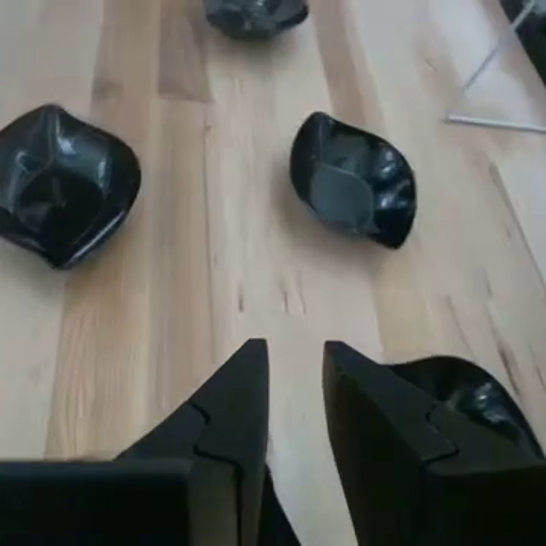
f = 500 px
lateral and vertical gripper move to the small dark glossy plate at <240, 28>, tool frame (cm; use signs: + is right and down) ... [-2, -10]
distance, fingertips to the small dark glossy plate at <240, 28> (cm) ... 34
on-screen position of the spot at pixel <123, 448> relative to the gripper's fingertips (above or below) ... below
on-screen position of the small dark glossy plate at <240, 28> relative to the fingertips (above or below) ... above
